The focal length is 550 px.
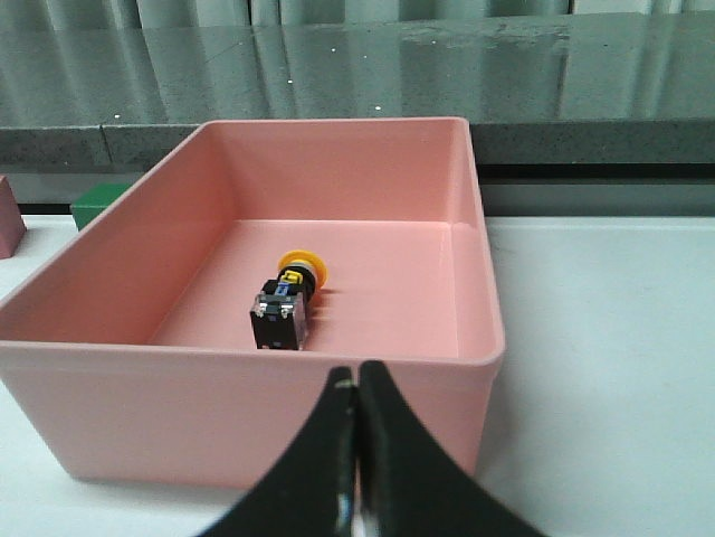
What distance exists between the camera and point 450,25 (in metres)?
0.958

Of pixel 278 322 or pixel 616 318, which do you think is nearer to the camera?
pixel 278 322

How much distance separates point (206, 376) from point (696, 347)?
0.318 metres

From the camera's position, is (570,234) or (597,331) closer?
(597,331)

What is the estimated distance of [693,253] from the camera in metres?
0.466

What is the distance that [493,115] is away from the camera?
19.90 inches

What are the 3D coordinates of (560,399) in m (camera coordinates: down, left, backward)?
(0.087, -0.124, -0.333)

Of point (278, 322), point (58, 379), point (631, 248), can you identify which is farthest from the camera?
point (631, 248)

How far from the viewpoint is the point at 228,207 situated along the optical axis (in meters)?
0.537

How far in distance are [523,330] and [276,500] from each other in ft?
1.144

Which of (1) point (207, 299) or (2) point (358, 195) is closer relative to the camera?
(1) point (207, 299)

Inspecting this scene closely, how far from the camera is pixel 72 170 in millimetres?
563

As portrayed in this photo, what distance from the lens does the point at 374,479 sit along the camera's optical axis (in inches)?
3.10

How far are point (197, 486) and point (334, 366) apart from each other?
0.121m

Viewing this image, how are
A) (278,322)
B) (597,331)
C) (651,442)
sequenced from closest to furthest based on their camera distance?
(651,442)
(278,322)
(597,331)

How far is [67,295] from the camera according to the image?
31.1cm

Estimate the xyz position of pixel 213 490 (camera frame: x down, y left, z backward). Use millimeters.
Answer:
(122, 73, -289)

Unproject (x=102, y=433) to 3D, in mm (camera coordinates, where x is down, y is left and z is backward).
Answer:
(87, 123, -271)

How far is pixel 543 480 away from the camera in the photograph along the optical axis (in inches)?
11.29

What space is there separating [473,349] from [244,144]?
31.0 centimetres

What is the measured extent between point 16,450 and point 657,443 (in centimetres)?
36.1

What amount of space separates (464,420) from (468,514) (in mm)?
179

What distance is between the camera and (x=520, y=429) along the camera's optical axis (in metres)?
0.316
